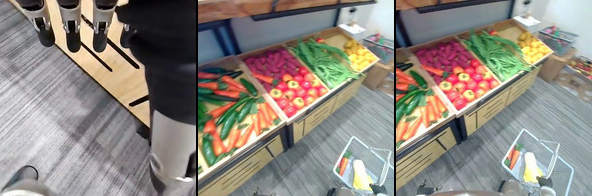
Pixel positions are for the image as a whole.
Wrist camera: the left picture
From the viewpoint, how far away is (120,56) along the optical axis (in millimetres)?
491

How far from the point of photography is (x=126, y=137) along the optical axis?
711mm

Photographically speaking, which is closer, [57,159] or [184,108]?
[184,108]

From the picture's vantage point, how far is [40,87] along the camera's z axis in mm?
664

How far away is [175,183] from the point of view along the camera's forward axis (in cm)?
9.7

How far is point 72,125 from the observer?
0.661 m

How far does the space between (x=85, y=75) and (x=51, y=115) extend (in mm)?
216

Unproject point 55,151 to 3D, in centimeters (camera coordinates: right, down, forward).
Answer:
(-14.7, 18.3, 61.6)

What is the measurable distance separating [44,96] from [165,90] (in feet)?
2.071

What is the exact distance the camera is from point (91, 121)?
2.255 ft

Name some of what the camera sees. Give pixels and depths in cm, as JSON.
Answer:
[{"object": "stand", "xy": [103, 67], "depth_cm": 58.3}]

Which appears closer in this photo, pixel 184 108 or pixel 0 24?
pixel 184 108

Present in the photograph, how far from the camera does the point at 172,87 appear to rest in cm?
6.7

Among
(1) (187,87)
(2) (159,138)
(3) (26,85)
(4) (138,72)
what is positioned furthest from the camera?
(3) (26,85)

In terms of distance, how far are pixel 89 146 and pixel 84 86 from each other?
0.236 metres

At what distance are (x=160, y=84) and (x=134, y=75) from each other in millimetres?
452

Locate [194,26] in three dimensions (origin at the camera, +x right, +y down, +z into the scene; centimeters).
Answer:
(2.6, -1.9, 4.9)

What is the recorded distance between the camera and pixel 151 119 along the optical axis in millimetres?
89
